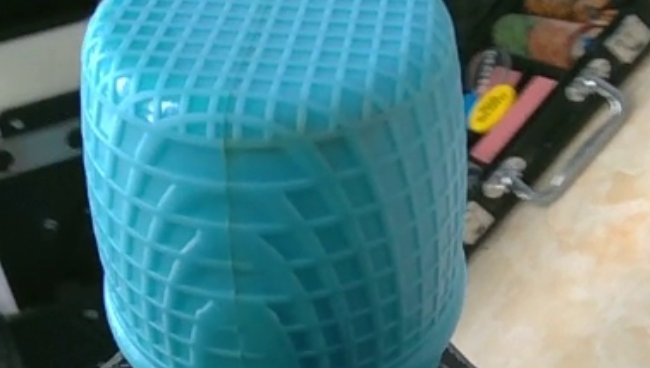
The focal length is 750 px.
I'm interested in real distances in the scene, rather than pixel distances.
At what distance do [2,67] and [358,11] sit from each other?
0.150 m

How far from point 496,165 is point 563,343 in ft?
0.540

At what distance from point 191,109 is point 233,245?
0.012 m

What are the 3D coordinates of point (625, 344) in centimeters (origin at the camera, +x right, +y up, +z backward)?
(16.9, -9.1, -41.5)

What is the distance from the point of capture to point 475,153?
0.651m

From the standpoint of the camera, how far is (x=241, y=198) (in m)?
0.061

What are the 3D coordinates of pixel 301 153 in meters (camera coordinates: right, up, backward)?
(-0.002, 0.002, -0.060)

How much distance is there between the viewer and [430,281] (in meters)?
0.076

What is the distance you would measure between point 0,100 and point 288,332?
0.505 feet

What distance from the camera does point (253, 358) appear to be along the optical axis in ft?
0.239

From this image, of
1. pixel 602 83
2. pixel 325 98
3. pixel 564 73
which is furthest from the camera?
pixel 564 73

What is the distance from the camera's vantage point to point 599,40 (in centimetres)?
56.5

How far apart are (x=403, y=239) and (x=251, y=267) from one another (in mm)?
14

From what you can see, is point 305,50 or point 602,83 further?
point 602,83

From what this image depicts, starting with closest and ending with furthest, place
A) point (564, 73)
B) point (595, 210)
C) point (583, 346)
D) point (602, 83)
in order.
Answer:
point (583, 346)
point (595, 210)
point (602, 83)
point (564, 73)

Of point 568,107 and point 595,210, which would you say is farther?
point 568,107

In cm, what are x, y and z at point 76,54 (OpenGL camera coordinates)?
(-6.5, 3.4, -19.7)

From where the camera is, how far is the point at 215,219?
6.2cm

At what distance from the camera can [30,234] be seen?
202 mm

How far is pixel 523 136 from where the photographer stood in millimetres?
573

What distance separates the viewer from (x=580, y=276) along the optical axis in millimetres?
482

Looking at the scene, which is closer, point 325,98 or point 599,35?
point 325,98
